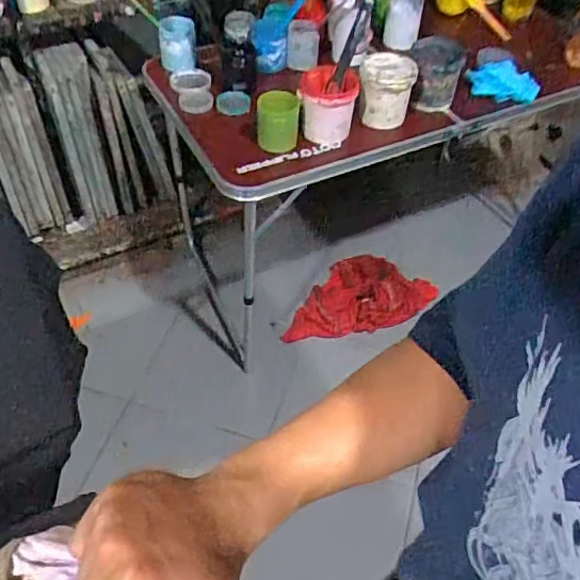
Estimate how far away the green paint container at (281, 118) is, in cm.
132.9
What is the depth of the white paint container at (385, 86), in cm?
140.1
